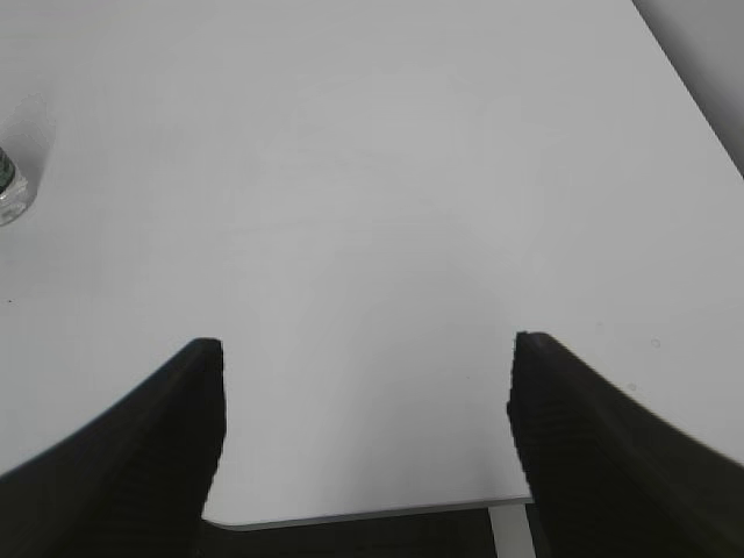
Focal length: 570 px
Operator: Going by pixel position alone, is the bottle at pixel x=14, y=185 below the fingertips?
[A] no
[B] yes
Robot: [A] no
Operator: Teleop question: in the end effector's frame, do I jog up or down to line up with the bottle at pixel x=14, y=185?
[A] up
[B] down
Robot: [B] down
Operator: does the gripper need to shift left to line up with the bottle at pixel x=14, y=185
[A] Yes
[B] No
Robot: [A] Yes
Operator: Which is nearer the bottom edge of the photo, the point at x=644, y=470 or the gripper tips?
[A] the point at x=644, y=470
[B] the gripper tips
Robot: [A] the point at x=644, y=470
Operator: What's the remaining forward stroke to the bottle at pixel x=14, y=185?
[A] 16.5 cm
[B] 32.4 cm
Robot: [B] 32.4 cm
